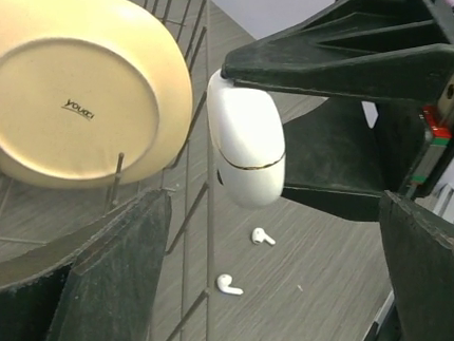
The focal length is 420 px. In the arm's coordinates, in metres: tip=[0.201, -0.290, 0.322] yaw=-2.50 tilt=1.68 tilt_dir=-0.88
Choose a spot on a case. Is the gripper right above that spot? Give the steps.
Case: at (247, 140)
Spot straight below the gripper: (274, 201)
Offset right in the image: about -0.018 m
Offset up in the image: about 0.004 m
Image right, in the arm's axes = (cos(yaw), sin(yaw)) = (cos(-2.50), sin(-2.50)) = (-0.801, -0.598)
Image up, in the arm's axes = (-sin(yaw), cos(yaw)) = (0.598, -0.801)
Move = offset right * image right + offset up * image up = -0.018 * (-0.801, -0.598) + 0.004 * (0.598, -0.801) = (0.017, 0.008) m
Goal = tip + move = (0.201, -0.290) + (0.017, 0.008) = (0.218, -0.282) m
Distance to move = sqrt(0.017^2 + 0.008^2) = 0.019 m
Lined up (within 0.02 m)? 0.019 < 0.02, so yes
